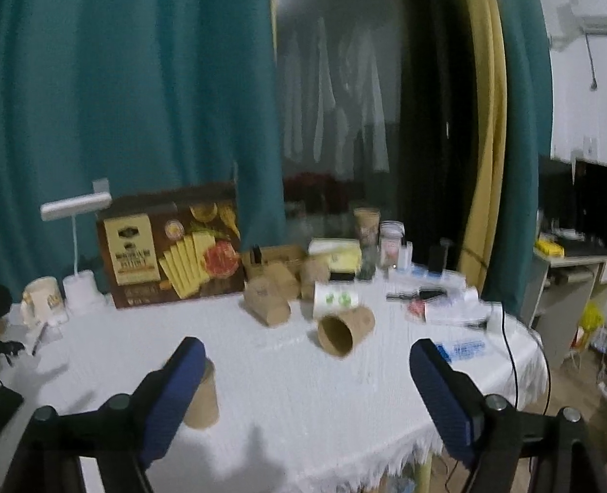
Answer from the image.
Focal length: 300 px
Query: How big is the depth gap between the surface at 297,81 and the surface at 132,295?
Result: 39.6 centimetres
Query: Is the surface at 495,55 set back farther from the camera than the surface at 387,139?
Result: No
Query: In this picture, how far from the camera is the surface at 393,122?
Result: 127.9 centimetres
